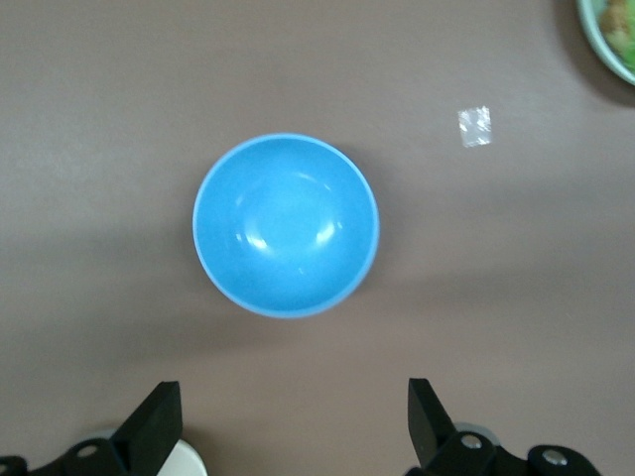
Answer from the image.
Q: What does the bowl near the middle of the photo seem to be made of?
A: It seems to be made of smooth plastic.
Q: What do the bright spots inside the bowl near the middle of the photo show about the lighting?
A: They are reflections of overhead light on the bowl's glossy surface.
Q: Depth reading at the blue bowl located at x=286, y=226 (millimeters)? Tell me briefly.
A: About 329 mm from the camera.
Q: how about the spot at pixel x=237, y=340, is it farther than 160 mm from the camera
Write 1 for yes and 0 for no.
A: 1
Q: what is distance between the spot at pixel x=223, y=34 and the blue bowl located at x=286, y=226
Report lengths in millimeters. Tell me briefly.
A: About 164 mm.
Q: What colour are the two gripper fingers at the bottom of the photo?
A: Black
